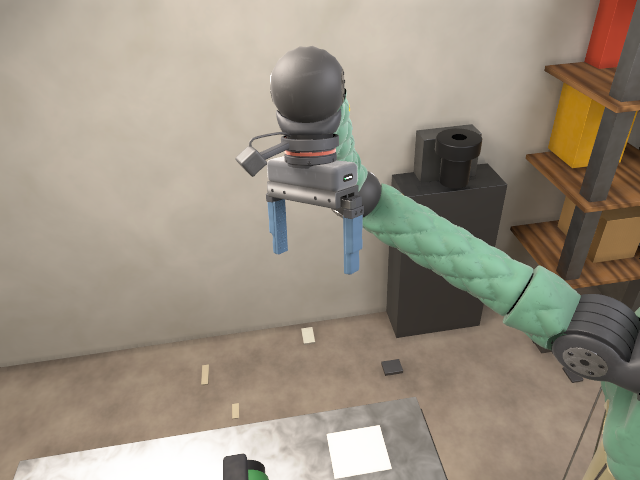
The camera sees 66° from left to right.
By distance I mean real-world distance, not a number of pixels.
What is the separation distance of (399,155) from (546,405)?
1285 millimetres

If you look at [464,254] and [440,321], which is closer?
[464,254]

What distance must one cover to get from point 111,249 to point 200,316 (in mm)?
569

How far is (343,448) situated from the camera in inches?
48.67

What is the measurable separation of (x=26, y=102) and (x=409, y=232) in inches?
61.89

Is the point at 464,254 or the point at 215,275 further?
the point at 215,275

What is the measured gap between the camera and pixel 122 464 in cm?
123.5

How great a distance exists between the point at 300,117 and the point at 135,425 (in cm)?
208.2

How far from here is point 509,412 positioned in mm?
2177

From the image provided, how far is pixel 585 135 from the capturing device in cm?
201.5

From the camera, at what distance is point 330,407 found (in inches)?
88.29

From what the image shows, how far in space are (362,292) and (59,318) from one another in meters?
1.507

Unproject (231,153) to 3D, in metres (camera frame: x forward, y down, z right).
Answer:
(2.043, -0.357, -0.365)

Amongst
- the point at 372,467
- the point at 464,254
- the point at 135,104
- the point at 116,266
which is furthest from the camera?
the point at 116,266

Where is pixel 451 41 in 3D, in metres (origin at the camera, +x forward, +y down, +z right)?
(1.912, -0.767, 0.508)

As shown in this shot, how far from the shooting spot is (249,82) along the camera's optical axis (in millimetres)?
1886

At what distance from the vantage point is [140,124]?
6.288ft

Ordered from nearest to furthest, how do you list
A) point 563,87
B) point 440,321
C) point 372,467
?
point 372,467 → point 563,87 → point 440,321

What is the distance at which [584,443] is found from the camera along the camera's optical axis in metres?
2.043

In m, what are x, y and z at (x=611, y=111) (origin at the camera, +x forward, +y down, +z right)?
(1.732, -0.450, 1.020)

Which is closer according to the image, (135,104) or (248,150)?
(248,150)

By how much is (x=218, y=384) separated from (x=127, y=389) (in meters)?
0.439

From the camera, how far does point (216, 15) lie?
173.5 cm
